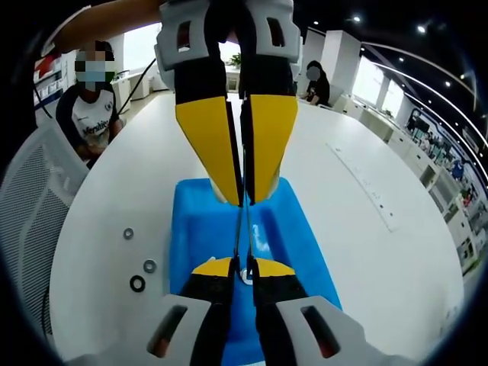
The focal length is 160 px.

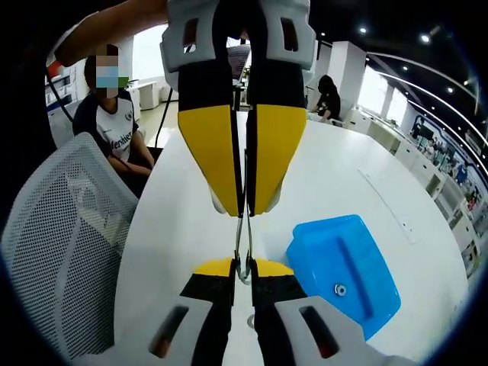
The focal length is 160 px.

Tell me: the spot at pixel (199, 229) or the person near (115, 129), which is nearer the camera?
the spot at pixel (199, 229)
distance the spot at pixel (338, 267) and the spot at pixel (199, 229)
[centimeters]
approximately 21.0 cm
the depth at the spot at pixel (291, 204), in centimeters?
approximately 27.9 cm
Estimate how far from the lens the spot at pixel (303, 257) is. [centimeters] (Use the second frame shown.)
approximately 15.3 cm
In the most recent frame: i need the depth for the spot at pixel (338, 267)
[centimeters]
approximately 18.5 cm
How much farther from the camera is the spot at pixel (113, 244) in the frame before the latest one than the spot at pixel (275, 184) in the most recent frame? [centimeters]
7.1 cm
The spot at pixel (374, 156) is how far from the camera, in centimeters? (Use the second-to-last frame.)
approximately 43.5 cm
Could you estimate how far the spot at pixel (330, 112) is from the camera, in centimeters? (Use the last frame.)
approximately 180.3 cm
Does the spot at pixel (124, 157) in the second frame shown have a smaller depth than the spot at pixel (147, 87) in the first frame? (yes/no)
yes
